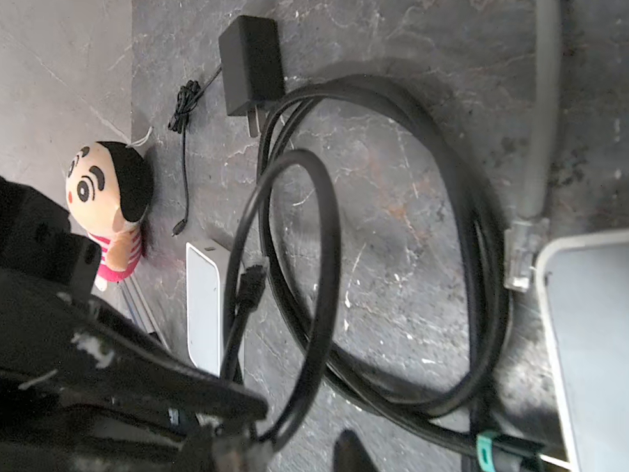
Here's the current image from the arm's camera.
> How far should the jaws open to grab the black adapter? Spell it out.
thirty-eight millimetres
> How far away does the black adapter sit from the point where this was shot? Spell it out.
two hundred fifty-three millimetres
